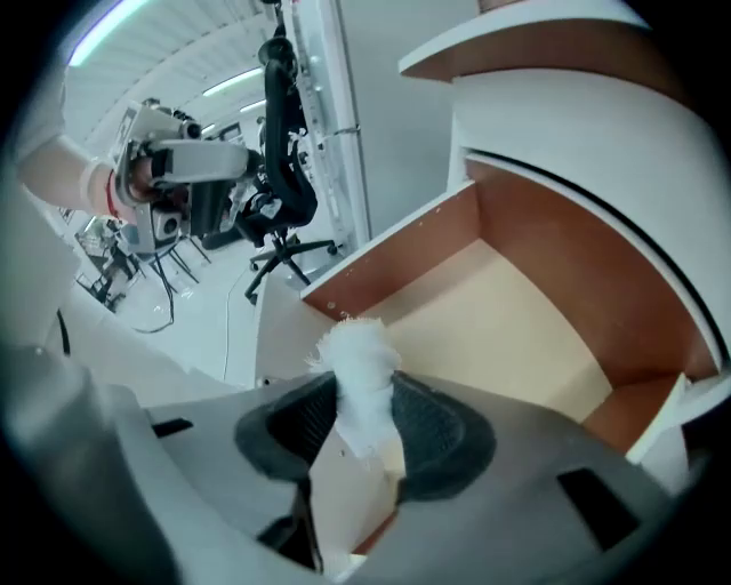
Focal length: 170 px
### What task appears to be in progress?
Handling an item at an open drawer

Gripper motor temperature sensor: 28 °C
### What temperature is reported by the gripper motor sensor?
28 °C

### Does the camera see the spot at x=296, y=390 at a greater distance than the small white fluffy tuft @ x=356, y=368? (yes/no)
No.

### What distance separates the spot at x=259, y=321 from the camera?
About 14.7 centimetres.

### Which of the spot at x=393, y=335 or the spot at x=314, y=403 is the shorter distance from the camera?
The spot at x=314, y=403.

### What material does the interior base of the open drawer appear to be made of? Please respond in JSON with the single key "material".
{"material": "wood"}

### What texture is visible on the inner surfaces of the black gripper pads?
Fine ridges

